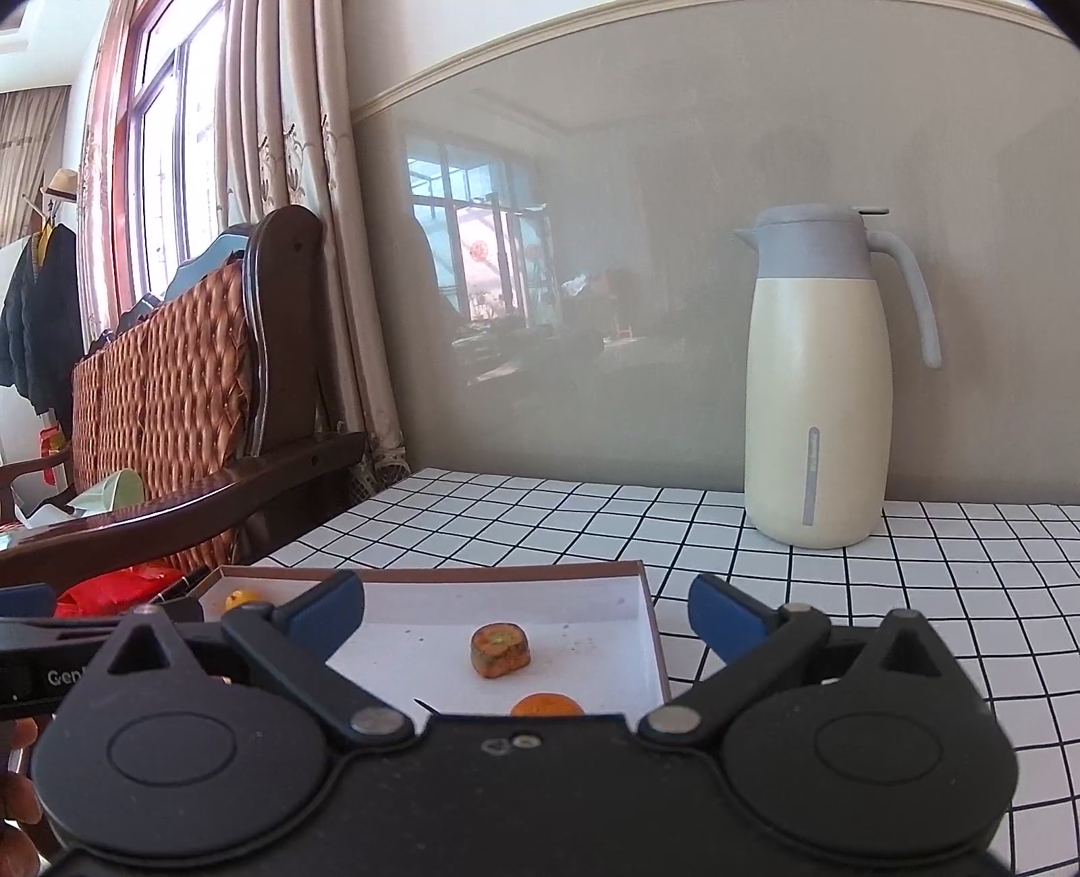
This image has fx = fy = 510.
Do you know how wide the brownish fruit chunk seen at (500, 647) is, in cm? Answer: To grasp the brownish fruit chunk seen at (500, 647), the gripper must open about 3.3cm.
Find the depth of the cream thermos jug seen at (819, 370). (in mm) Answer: Relative to the camera, the cream thermos jug seen at (819, 370) sits at a depth of 315mm.
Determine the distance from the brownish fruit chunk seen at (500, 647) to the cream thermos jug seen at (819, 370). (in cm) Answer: The segment joining the brownish fruit chunk seen at (500, 647) and the cream thermos jug seen at (819, 370) has a length of 28.5cm.
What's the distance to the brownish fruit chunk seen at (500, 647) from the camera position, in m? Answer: The distance between the lens and the brownish fruit chunk seen at (500, 647) is 0.272m.
